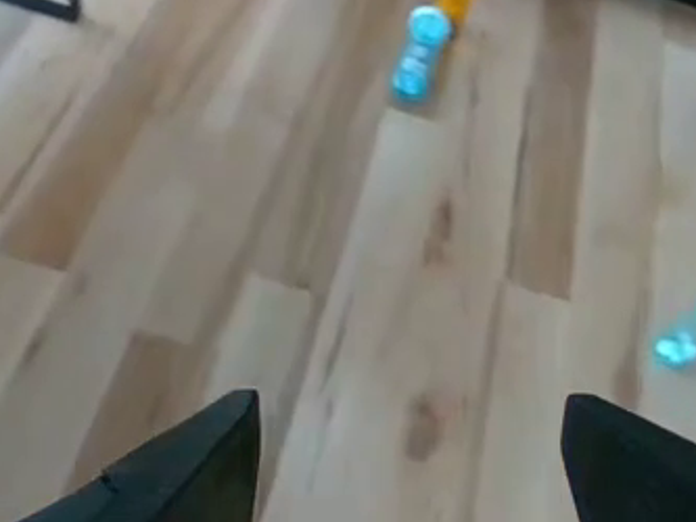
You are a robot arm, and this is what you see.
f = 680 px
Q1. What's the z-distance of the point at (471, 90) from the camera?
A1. approximately 18.0 inches

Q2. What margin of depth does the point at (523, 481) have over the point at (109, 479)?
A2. approximately 10.0 inches

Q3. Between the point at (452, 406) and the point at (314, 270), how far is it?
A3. approximately 4.1 inches

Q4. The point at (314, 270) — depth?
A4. approximately 14.5 inches

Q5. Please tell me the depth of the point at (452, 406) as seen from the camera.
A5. approximately 13.4 inches

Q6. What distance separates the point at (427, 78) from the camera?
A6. approximately 17.6 inches

